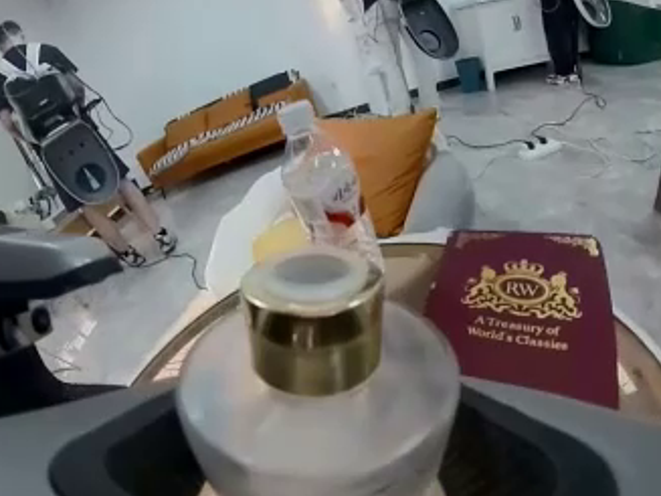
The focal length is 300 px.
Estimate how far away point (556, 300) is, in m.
0.214
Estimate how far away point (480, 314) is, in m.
0.236
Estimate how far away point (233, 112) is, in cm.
291.0
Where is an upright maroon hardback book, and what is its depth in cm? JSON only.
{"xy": [526, 308], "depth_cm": 22.2}
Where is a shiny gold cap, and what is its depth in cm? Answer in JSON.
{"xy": [316, 320], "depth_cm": 5.9}
